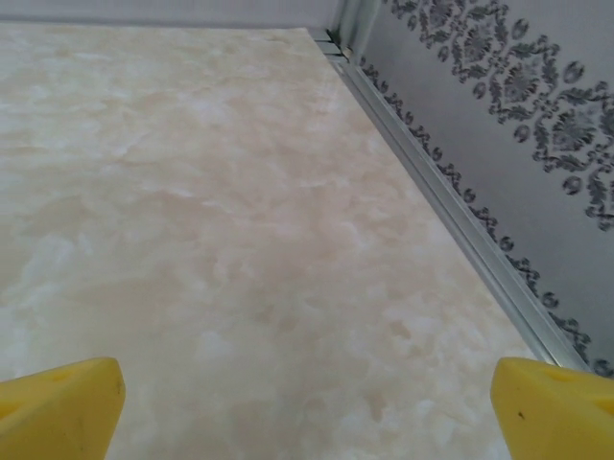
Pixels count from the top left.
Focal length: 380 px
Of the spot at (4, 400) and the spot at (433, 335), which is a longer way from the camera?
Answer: the spot at (433, 335)
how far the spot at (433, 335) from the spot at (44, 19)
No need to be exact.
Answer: 40 centimetres
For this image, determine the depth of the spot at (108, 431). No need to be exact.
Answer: 9 centimetres
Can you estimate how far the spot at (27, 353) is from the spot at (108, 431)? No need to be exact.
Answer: 12 centimetres
